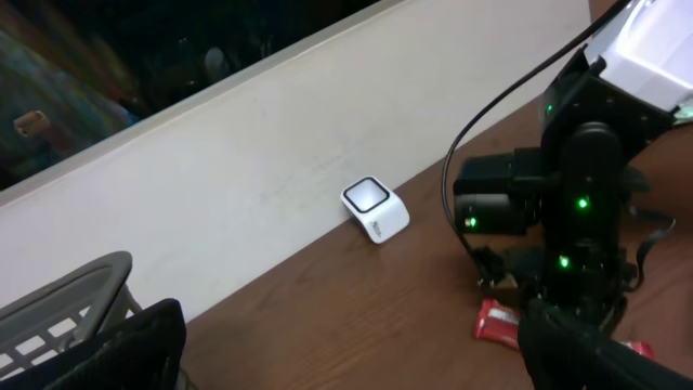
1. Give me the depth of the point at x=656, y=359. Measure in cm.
33.4 centimeters.
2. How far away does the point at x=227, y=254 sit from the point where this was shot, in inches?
27.8 inches.
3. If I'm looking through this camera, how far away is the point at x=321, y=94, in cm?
68.8 centimeters.
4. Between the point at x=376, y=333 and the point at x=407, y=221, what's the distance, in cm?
24.3 centimeters.
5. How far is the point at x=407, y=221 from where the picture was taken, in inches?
26.7 inches.
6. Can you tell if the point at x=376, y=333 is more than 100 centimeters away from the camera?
No.
